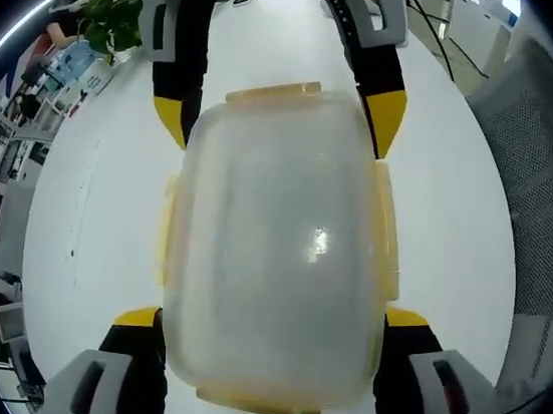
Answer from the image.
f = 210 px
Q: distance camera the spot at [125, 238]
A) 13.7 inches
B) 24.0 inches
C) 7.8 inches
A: C
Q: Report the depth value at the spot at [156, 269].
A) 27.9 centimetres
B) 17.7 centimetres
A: B
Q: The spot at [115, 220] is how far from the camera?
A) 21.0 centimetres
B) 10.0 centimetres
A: A
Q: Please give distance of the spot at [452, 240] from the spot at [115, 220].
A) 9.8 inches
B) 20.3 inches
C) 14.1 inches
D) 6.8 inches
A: C
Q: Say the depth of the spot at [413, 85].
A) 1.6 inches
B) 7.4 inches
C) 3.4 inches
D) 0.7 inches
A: B
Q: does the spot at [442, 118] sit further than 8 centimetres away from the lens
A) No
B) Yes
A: B
